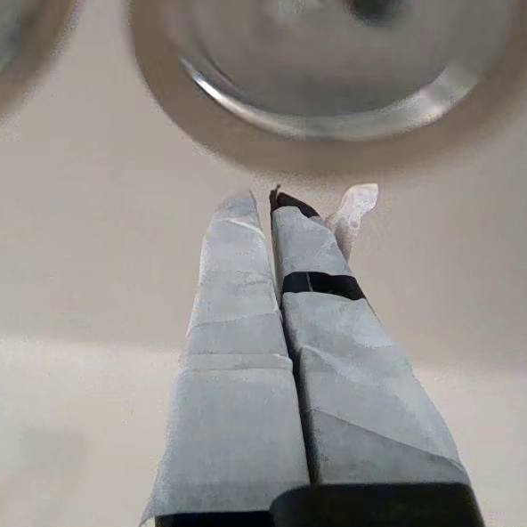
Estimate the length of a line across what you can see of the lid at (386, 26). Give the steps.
True size ~ 24.3 cm
Endpoints: (166, 26), (512, 26)
Apparent size = 512 - 166 = 346 px
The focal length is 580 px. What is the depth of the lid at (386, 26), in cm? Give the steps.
Distance = focal length * true size / apparent size = 580 * 24.3 / 346 = 40.7 cm
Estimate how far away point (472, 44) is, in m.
0.39
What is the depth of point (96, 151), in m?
0.42
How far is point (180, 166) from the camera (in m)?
0.41
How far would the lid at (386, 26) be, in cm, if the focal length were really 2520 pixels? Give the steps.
Distance = focal length * true size / apparent size = 2520 * 24.3 / 346 = 177.0 cm
